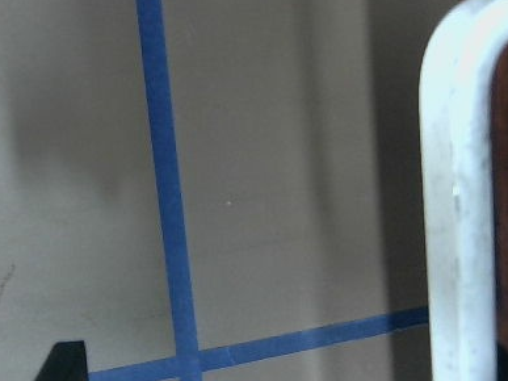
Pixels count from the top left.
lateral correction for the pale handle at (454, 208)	Right
